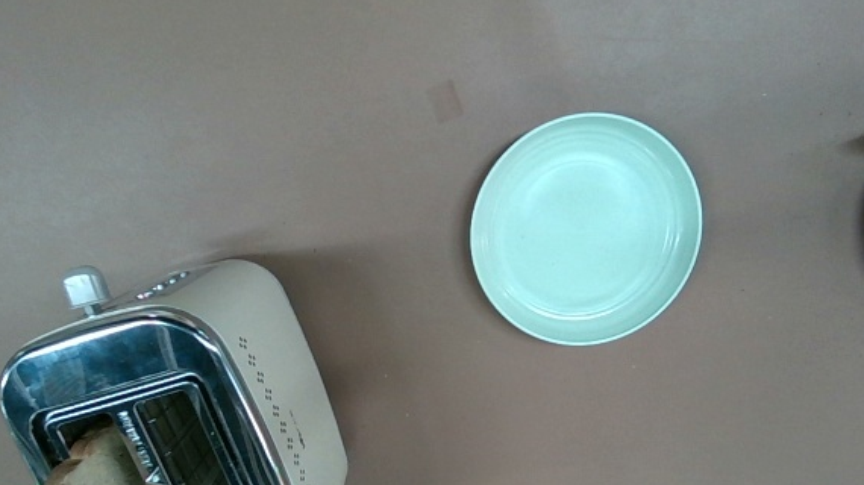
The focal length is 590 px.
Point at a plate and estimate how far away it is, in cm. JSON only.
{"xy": [585, 229], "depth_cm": 51.6}
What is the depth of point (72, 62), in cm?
47.3
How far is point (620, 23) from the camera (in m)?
0.477
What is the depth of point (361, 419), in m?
0.569
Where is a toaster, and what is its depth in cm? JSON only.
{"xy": [194, 362], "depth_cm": 35.4}
